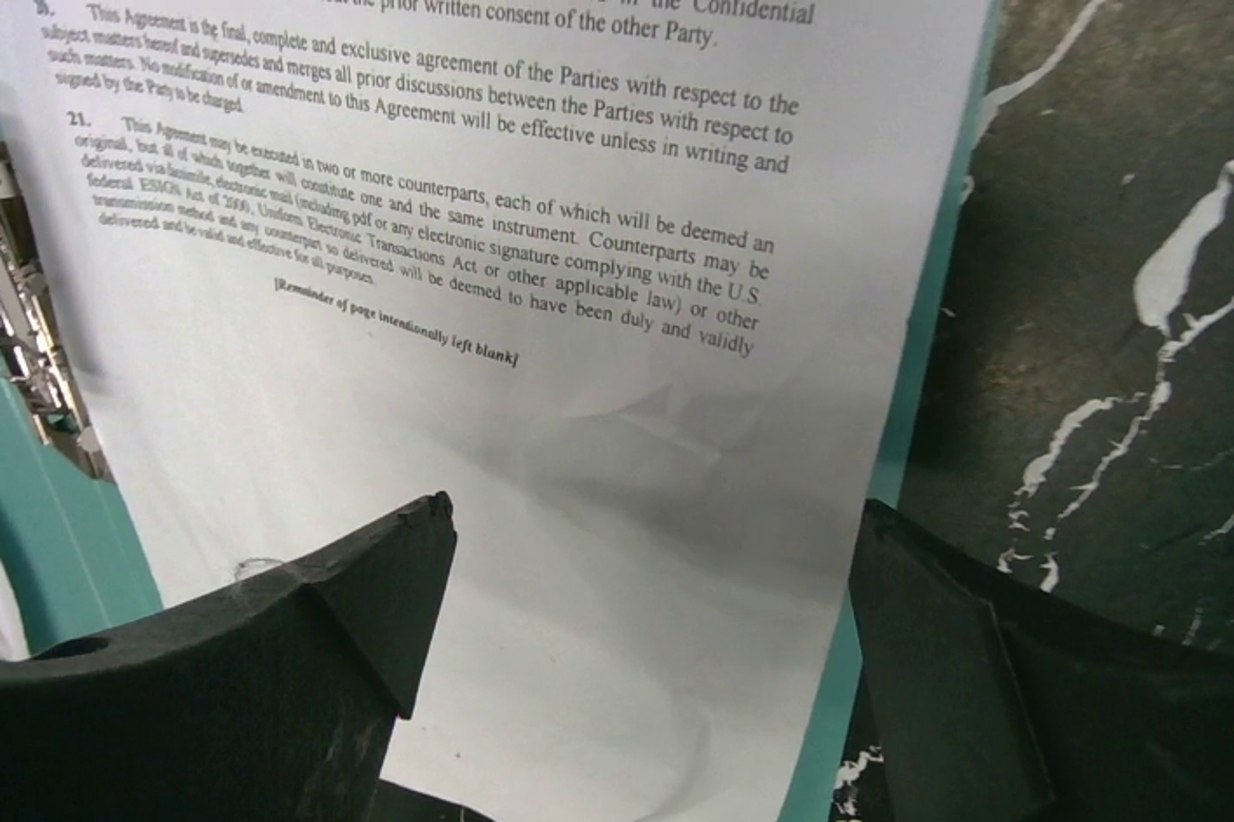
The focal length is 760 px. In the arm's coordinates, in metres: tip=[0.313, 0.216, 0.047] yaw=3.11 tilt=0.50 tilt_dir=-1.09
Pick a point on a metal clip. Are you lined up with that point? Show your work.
Metal clip: pixel (6, 282)
Where the gripper would land: (677, 452)
Error right in the image ≈ -0.159 m
Error up in the image ≈ 0.035 m
Image right, in the arm's axes = (cos(yaw), sin(yaw)) = (cos(3.11), sin(3.11)) = (-1.000, 0.032)
Image up, in the arm's axes = (-sin(yaw), cos(yaw)) = (-0.032, -1.000)
Move = error right · image right + error up · image up = -0.159 · (-1.000, 0.032) + 0.035 · (-0.032, -1.000) = (0.158, -0.040) m
Target = tip + move = (0.313, 0.216) + (0.158, -0.040) = (0.471, 0.176) m
Distance to move = √(0.158² + (-0.040)²) = 0.163 m
Lined up (within 0.02 m)? 0.163 ≥ 0.02, so no
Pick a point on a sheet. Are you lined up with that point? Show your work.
Sheet: pixel (483, 251)
Where the gripper would land: (677, 452)
Error right in the image ≈ -0.041 m
Error up in the image ≈ 0.045 m
Image right, in the arm's axes = (cos(yaw), sin(yaw)) = (cos(3.11), sin(3.11)) = (-1.000, 0.032)
Image up, in the arm's axes = (-sin(yaw), cos(yaw)) = (-0.032, -1.000)
Move = error right · image right + error up · image up = -0.041 · (-1.000, 0.032) + 0.045 · (-0.032, -1.000) = (0.040, -0.046) m
Target = tip + move = (0.313, 0.216) + (0.040, -0.046) = (0.353, 0.170) m
Distance to move = √(0.040² + (-0.046)²) = 0.061 m
Lined up (within 0.02 m)? 0.061 ≥ 0.02, so no
